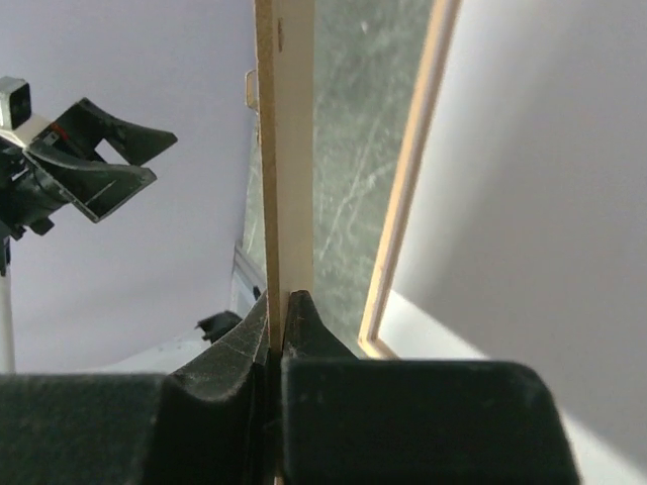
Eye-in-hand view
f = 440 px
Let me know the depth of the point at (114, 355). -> about 916 millimeters
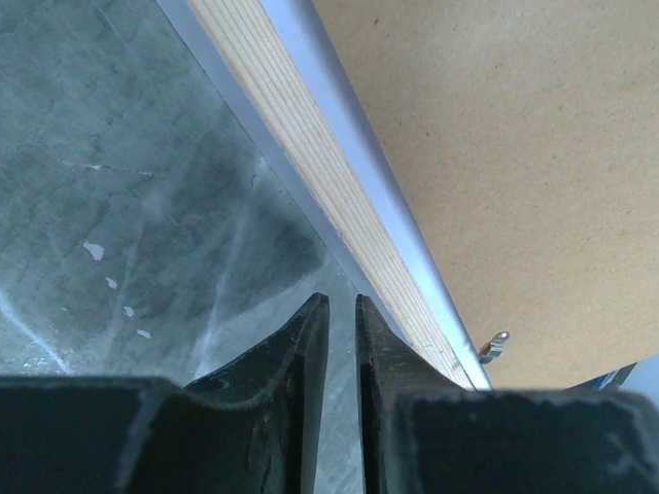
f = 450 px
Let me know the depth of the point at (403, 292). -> about 163 millimeters
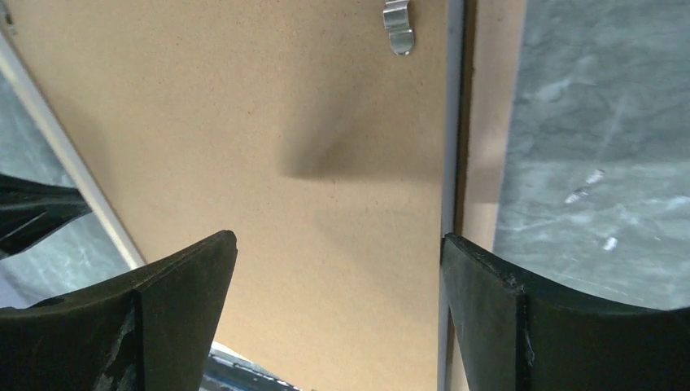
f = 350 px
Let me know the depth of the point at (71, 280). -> about 523 millimeters
